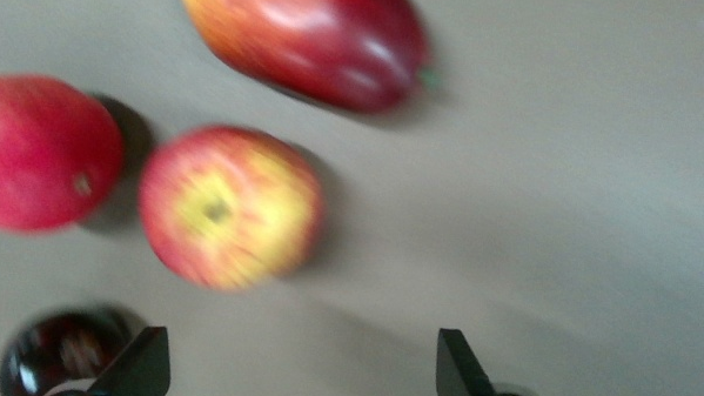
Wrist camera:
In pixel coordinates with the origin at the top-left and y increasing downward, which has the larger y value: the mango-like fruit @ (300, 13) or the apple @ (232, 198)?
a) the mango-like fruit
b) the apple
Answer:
b
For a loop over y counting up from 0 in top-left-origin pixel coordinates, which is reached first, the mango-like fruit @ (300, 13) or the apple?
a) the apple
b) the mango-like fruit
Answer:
b
